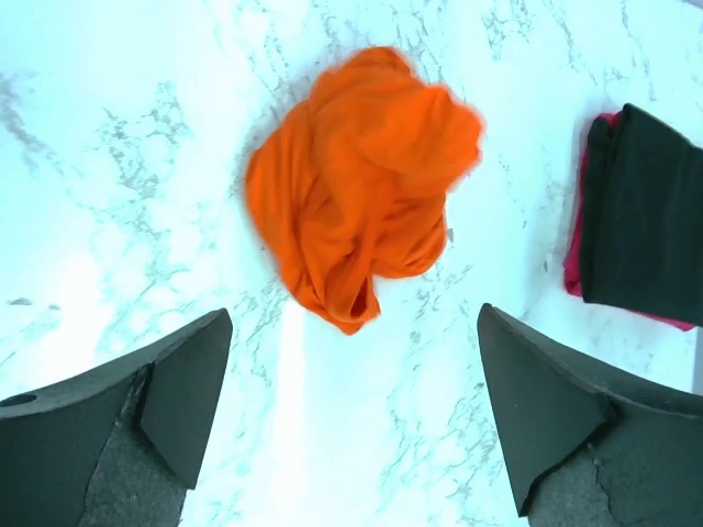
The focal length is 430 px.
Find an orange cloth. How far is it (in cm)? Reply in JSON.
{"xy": [349, 181], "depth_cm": 32.2}
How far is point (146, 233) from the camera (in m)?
0.329
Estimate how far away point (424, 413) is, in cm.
42.9
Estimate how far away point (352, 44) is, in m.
0.380
